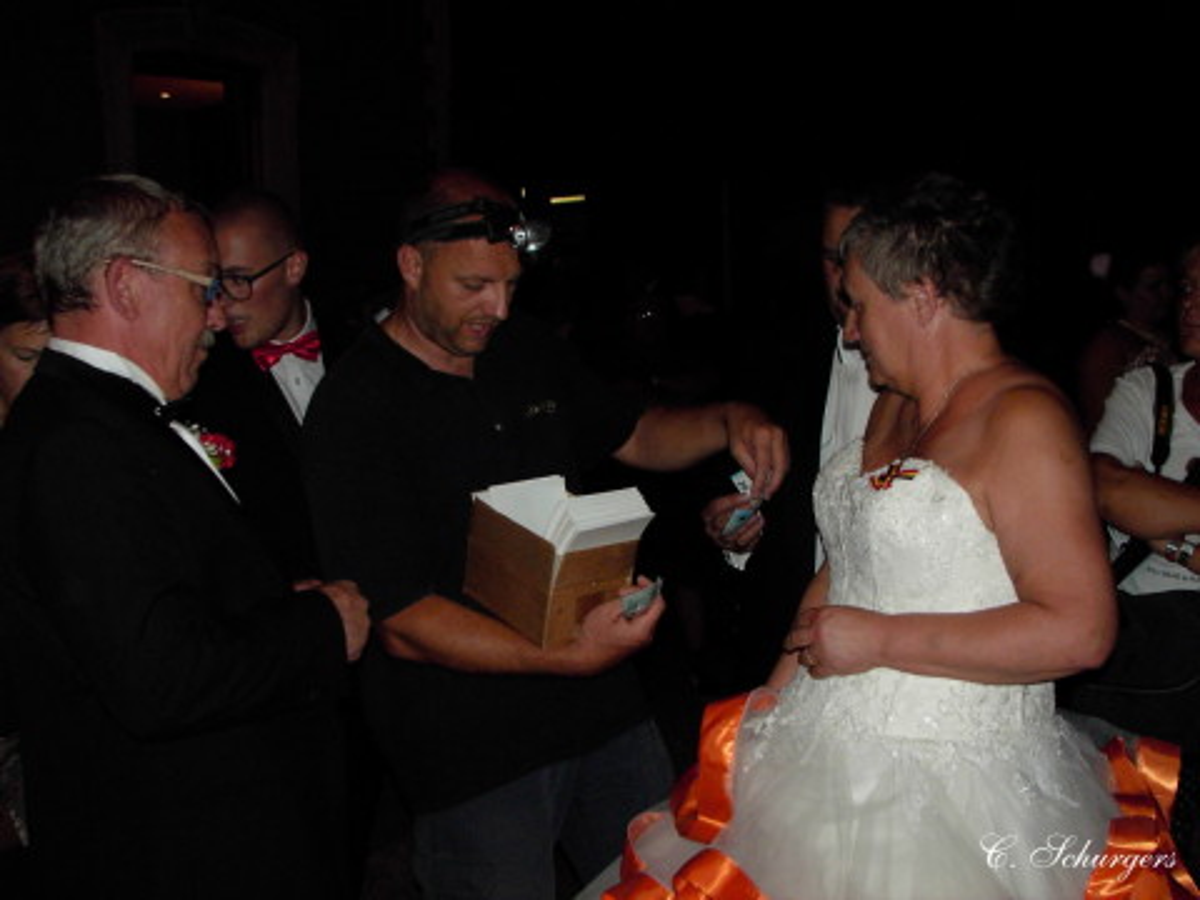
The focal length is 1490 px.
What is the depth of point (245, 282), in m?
2.34
